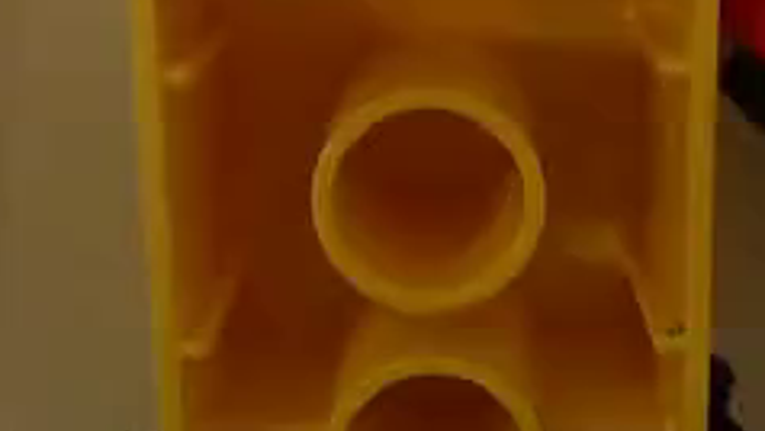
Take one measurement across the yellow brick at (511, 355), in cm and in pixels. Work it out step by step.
Physical span ~ 3.3 cm
Opposite edges: (159, 355), (708, 355)
Span in pixels = 708 - 159 = 549 px
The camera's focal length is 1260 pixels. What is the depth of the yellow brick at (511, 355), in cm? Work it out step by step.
Distance = focal length * physical span / span in pixels = 1260 * 3.3 / 549 = 7.6 cm
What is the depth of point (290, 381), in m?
0.080
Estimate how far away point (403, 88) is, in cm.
7.3
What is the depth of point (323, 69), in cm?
8.1
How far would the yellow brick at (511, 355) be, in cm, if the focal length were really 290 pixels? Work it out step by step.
Distance = focal length * physical span / span in pixels = 290 * 3.3 / 549 = 1.7 cm
